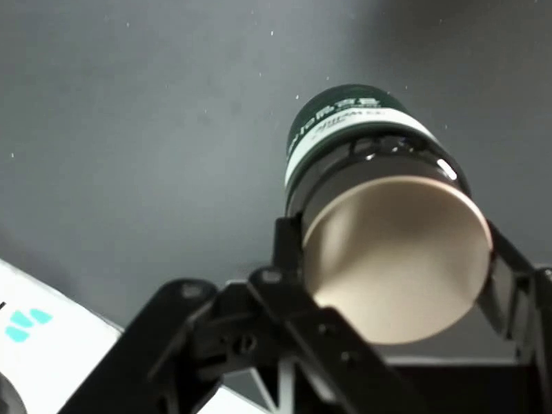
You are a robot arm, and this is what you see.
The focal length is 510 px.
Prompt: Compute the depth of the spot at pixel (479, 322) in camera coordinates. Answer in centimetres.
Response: Roughly 51.7 centimetres from the viewpoint.

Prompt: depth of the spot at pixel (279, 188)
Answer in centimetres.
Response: The depth is 47.4 centimetres.

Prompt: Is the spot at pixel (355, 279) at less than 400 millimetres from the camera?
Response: yes

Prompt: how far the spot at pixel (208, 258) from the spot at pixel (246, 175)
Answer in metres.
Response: Best guess: 0.105 metres.

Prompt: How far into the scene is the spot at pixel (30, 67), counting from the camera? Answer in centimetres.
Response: The depth is 45.0 centimetres.

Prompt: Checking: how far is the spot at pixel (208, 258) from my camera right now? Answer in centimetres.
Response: The spot at pixel (208, 258) sits about 52.3 centimetres away.

